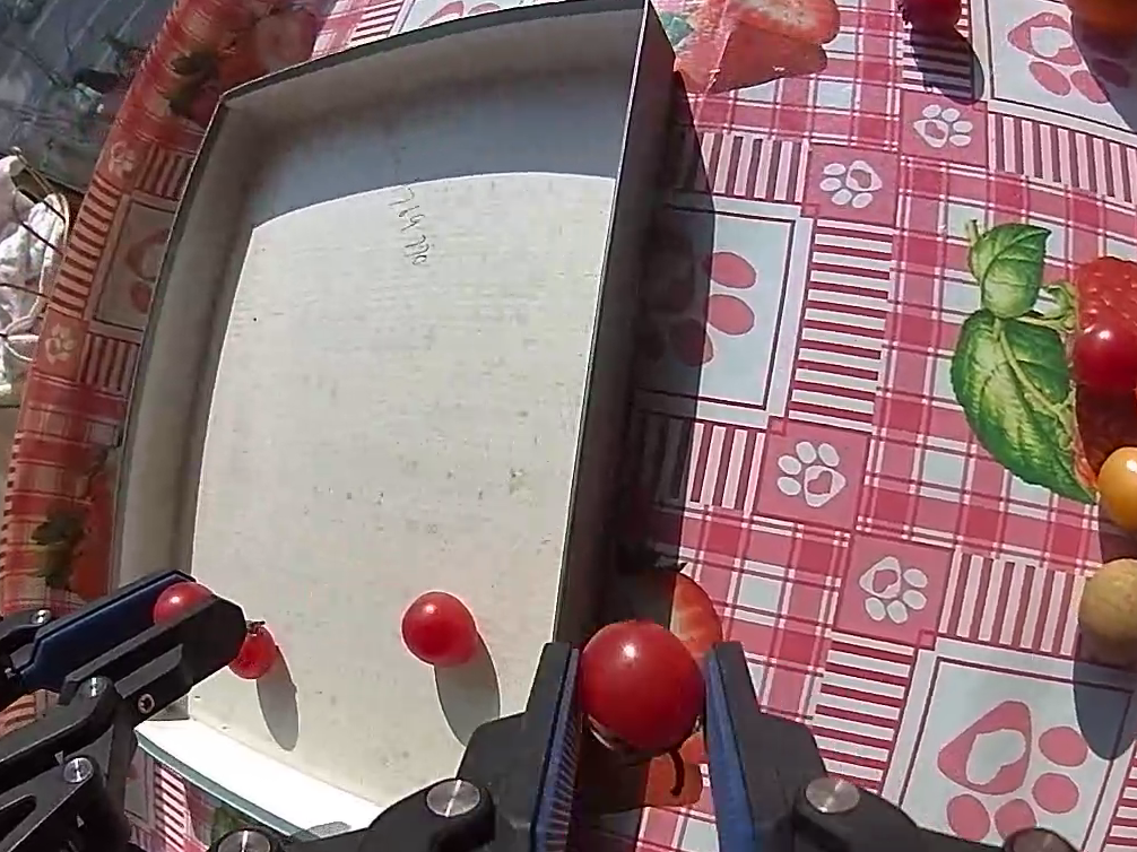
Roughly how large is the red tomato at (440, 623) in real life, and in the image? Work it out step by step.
Real span ≈ 2.2 cm
Edge pixels: (440, 592), (440, 666)
Apparent span = 666 - 592 = 74 px
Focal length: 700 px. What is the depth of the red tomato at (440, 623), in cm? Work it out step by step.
Depth = focal length × real span / apparent span = 700 × 2.2 / 74 = 20.8 cm
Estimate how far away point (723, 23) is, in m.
0.215
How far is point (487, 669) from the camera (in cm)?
21.3
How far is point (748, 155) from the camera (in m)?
0.208
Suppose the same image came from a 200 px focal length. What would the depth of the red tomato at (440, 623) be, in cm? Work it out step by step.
Depth = focal length × real span / apparent span = 200 × 2.2 / 74 = 5.9 cm
